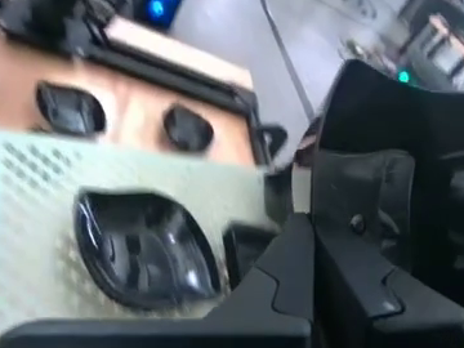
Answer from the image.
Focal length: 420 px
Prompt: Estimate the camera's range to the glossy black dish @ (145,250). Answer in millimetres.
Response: 282 mm

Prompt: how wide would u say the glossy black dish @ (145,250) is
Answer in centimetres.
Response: 8.8 cm

